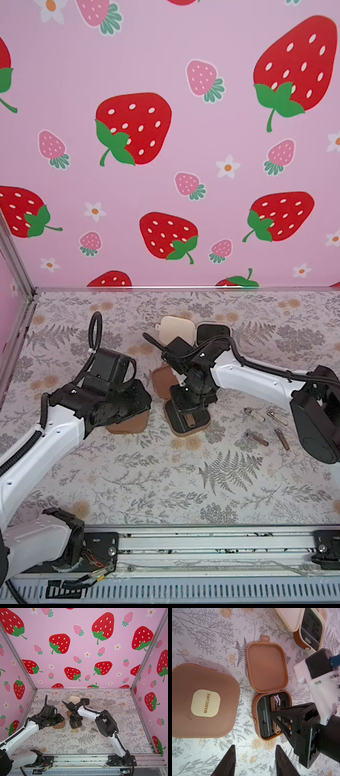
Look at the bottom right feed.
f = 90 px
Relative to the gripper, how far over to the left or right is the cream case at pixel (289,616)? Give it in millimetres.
About 77 millimetres to the right.
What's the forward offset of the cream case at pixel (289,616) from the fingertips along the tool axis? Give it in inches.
Around 8.3 inches forward.
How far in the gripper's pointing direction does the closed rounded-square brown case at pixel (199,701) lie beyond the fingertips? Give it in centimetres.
Roughly 6.4 centimetres ahead of the tips.
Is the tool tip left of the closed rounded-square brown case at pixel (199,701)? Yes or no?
no
